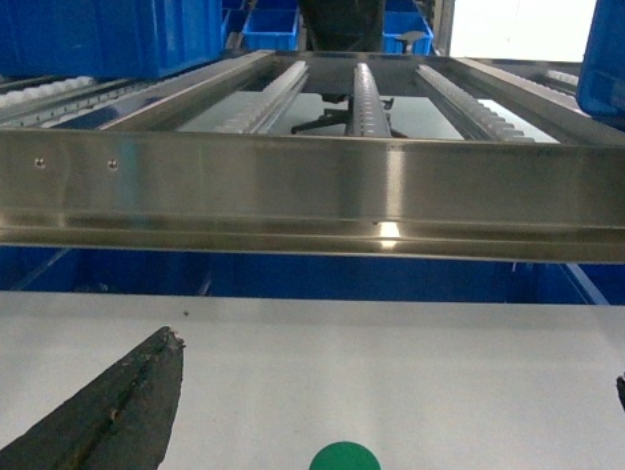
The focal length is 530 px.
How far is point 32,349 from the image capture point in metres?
0.464

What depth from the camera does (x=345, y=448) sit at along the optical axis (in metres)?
0.283

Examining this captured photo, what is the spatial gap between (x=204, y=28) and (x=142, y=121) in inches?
23.66

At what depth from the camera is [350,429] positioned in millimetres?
387

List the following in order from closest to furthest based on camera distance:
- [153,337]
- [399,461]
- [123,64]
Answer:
[153,337] → [399,461] → [123,64]

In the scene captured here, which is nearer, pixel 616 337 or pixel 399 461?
pixel 399 461

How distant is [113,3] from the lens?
33.53 inches

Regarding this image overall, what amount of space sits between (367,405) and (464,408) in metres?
0.074

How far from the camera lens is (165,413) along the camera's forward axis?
0.318ft

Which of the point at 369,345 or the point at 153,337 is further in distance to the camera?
the point at 369,345

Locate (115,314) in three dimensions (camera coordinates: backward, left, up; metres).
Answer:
(-0.499, 0.179, -0.072)

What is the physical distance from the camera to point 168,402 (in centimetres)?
9.8

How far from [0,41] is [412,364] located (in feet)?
2.795

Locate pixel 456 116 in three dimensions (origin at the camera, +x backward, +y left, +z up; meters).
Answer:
(-0.740, -0.206, 0.169)

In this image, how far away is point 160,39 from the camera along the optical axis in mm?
896

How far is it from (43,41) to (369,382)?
2.609ft

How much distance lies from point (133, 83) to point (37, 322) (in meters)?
0.557

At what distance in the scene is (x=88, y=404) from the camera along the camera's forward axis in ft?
0.261

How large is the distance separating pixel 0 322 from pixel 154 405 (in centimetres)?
47.5

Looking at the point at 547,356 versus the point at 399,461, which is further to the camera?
the point at 547,356

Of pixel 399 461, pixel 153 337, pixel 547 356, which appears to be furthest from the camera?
pixel 547 356

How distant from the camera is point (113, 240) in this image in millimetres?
443

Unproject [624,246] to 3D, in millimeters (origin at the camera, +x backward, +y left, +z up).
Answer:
(-408, -251, -10)
